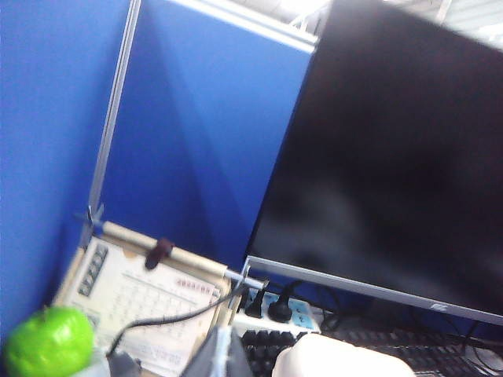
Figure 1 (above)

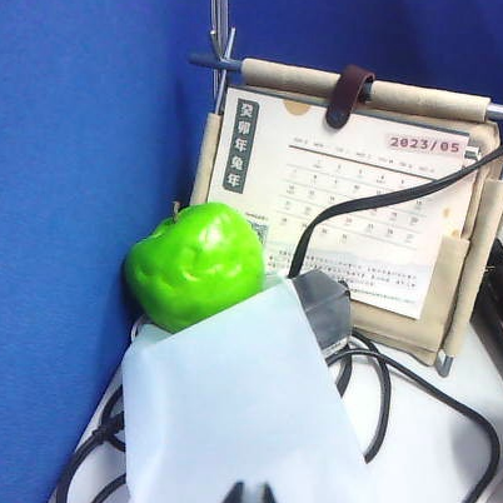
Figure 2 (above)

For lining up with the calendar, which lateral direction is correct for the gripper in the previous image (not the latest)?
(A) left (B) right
A
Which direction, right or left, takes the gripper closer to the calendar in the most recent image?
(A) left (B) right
B
